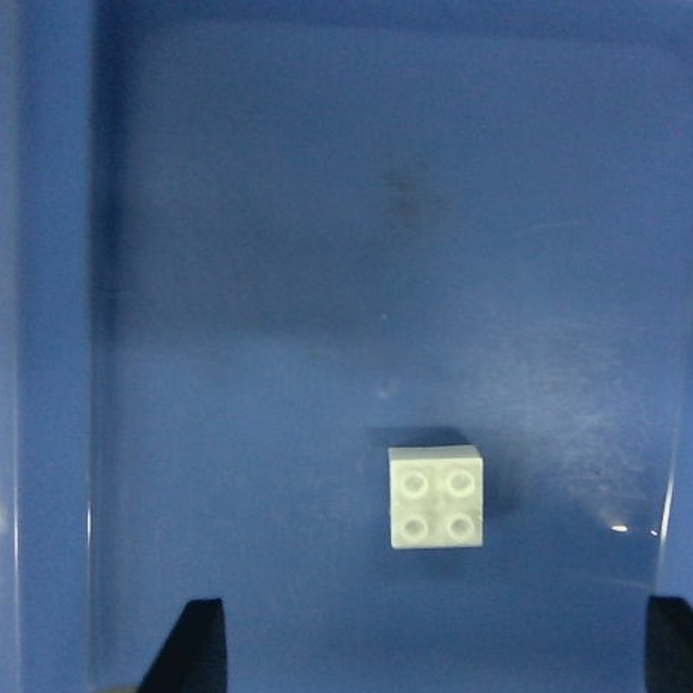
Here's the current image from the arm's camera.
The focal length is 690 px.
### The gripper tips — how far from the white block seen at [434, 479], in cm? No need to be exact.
11

